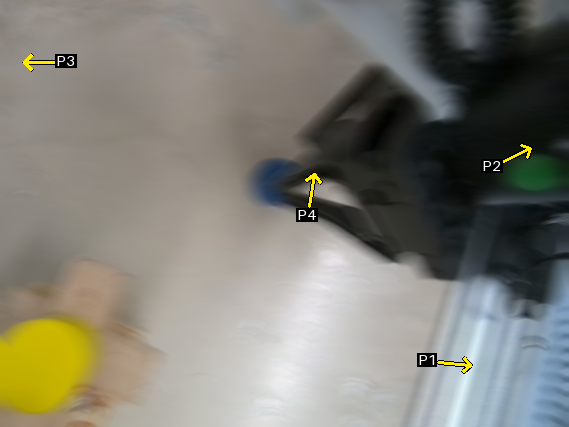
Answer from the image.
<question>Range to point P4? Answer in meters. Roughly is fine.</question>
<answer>~0.18 meters</answer>
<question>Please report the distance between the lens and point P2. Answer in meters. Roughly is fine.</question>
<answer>~0.12 meters</answer>
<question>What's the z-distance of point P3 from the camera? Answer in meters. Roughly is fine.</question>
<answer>~0.22 meters</answer>
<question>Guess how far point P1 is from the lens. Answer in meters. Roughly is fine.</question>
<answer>~0.30 meters</answer>
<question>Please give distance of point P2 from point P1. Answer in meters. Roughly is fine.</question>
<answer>~0.23 meters</answer>
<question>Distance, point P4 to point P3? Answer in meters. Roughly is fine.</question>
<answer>~0.20 meters</answer>
